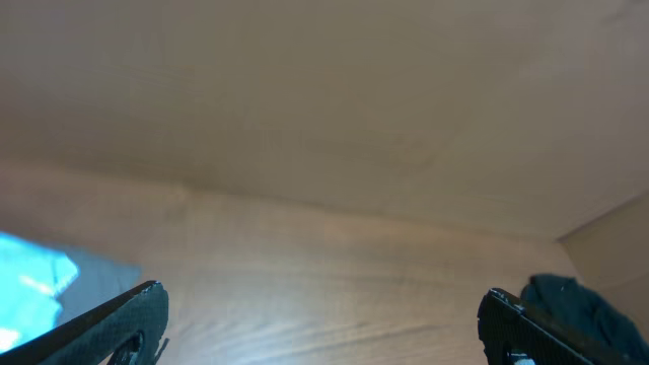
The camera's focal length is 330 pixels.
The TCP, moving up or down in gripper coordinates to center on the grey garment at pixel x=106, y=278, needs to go 228 millimeters down.
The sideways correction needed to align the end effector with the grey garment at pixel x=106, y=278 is 287 millimeters to the left.
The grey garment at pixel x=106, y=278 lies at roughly 428 millimeters from the camera.
